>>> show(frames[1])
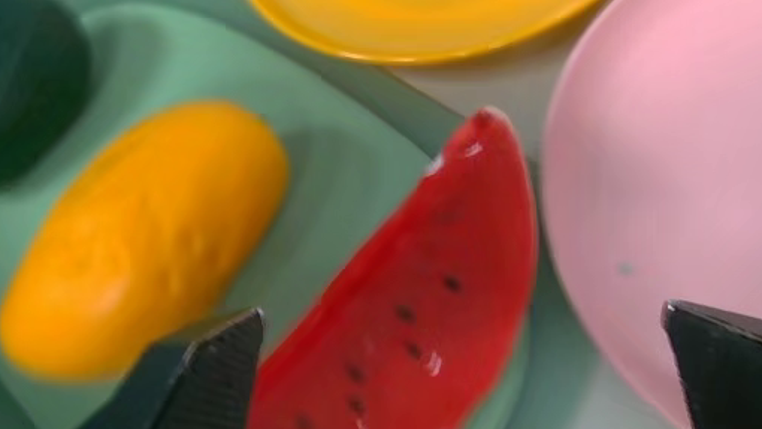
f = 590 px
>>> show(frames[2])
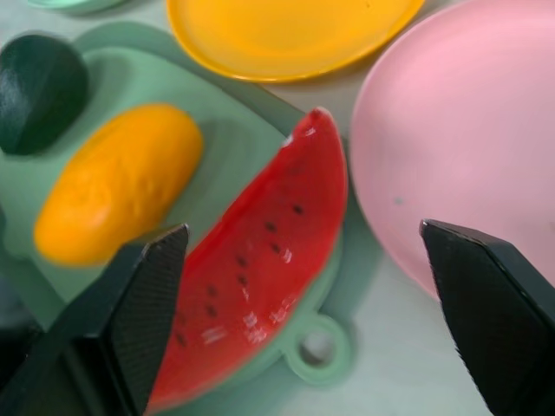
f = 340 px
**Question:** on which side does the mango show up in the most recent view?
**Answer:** left

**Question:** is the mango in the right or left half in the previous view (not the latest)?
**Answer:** left

